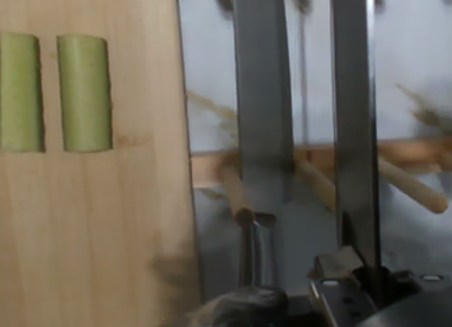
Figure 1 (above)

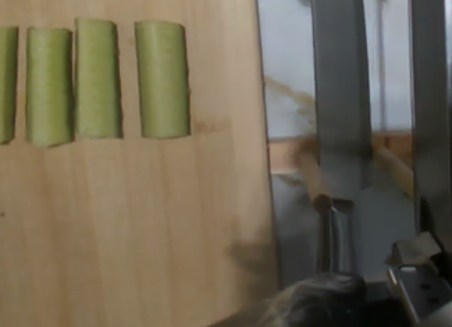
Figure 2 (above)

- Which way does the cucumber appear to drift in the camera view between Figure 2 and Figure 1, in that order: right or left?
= left
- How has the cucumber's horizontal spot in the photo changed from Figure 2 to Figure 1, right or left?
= left
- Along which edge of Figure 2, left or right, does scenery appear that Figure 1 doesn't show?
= left
